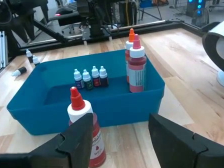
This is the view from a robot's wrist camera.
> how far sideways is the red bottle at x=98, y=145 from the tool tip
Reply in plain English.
The arm's lateral step to align the jaws with the red bottle at x=98, y=145 is 1.8 cm to the left.
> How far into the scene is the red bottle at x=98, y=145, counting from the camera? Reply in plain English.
Looking through the camera, the red bottle at x=98, y=145 is about 20.8 cm away.
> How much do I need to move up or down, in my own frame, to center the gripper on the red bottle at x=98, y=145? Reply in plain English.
In the end effector's frame, the red bottle at x=98, y=145's up/down displacement from the approach line is 8.3 cm down.
